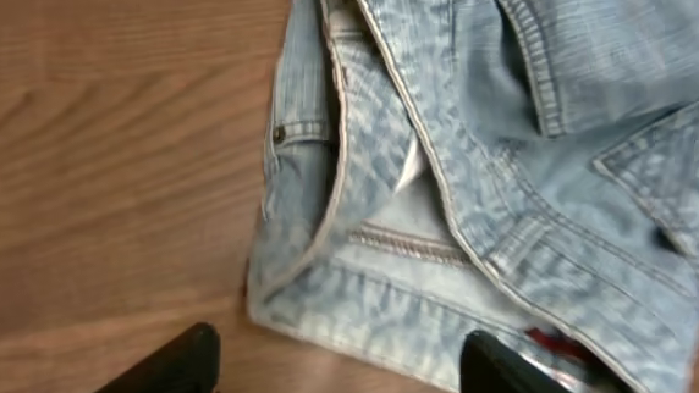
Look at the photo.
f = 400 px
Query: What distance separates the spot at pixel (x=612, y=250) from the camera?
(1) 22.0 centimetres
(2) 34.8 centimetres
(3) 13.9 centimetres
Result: 1
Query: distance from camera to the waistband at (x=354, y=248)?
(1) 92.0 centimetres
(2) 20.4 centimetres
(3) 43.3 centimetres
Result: 2
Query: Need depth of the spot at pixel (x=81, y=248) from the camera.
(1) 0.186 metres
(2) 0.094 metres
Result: 1
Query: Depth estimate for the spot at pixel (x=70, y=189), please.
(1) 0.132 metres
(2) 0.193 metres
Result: 2
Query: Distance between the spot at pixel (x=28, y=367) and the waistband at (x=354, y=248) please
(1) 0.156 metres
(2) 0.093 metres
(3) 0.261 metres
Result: 1
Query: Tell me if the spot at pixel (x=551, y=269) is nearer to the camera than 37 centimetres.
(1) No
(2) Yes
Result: 2
